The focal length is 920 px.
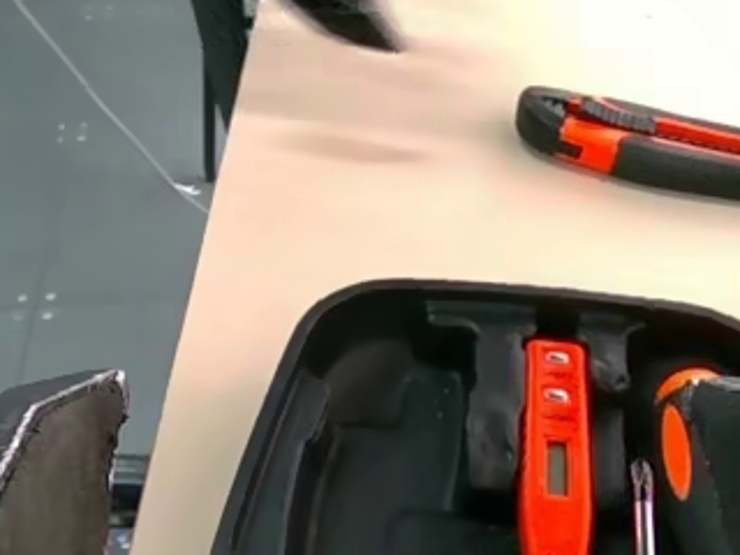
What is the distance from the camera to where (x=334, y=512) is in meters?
0.237

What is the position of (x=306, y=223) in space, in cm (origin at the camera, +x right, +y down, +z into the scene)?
(-2.3, -1.9, 33.7)

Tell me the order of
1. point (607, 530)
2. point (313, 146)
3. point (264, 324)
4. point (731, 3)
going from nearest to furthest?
point (607, 530) < point (264, 324) < point (313, 146) < point (731, 3)

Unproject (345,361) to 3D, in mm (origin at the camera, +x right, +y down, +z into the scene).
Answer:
(-7, 24, 265)

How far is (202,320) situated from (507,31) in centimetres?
23.2

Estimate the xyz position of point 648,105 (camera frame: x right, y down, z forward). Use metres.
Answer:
(0.109, -0.067, 0.371)

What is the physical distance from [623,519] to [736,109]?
0.771ft

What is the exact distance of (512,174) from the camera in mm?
364

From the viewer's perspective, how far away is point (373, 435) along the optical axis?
25.4cm

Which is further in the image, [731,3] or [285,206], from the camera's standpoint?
[731,3]

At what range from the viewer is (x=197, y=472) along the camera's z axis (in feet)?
0.827

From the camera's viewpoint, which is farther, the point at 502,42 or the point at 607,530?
the point at 502,42

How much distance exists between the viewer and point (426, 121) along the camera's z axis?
390mm

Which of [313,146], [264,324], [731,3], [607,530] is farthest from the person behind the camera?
[731,3]

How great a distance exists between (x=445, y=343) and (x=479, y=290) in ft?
0.060

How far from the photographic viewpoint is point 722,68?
428 mm

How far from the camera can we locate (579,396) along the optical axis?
0.249 meters

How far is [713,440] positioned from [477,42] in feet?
1.205

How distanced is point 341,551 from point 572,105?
0.699ft

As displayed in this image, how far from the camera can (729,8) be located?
47.3 cm

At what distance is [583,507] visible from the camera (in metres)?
0.223

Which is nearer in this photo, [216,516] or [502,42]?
[216,516]

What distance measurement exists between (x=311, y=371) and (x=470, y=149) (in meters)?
0.155
